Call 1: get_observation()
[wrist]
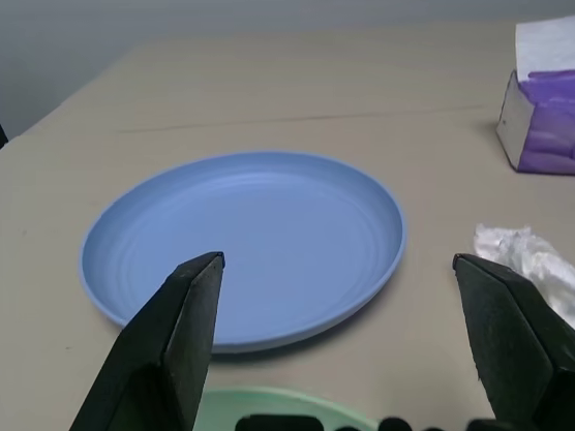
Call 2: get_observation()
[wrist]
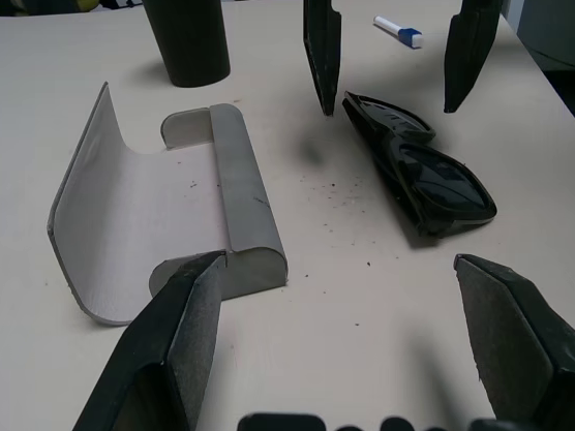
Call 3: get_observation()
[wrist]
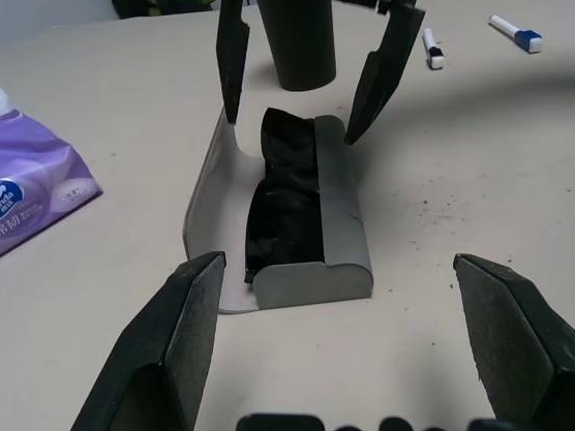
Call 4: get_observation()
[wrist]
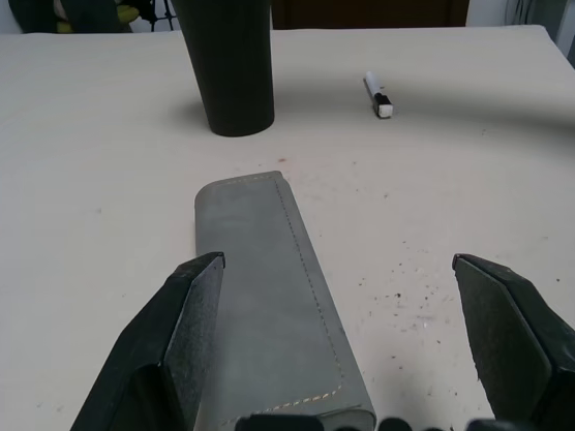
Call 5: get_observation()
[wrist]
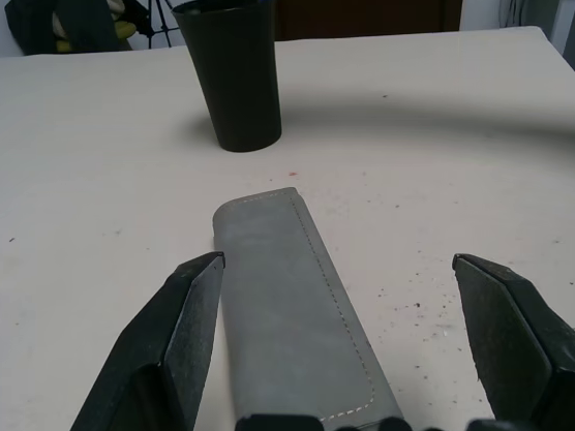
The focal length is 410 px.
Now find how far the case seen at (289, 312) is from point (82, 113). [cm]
44.3 centimetres

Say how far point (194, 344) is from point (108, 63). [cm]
72.2 centimetres

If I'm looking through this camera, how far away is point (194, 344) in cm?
9.2 centimetres

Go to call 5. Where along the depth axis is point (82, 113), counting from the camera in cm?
49.9 centimetres

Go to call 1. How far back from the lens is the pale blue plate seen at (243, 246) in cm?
26.2 centimetres

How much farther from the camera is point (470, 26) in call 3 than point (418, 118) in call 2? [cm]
19.1 centimetres

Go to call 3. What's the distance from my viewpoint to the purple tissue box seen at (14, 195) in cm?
27.0 centimetres

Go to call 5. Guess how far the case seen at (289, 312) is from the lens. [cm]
17.2 centimetres

